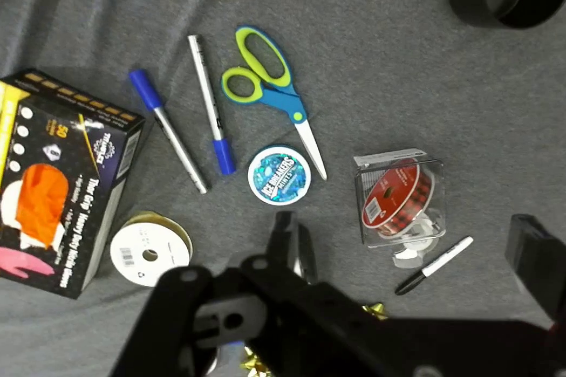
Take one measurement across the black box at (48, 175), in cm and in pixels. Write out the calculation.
Physical size ≈ 25.0 cm
Edge pixels: (16, 282), (75, 87)
Apparent size = √((75 - 16)² + (282 - 87)²) = 204 px
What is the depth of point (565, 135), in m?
0.528
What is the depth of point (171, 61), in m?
0.451
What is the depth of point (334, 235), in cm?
55.6
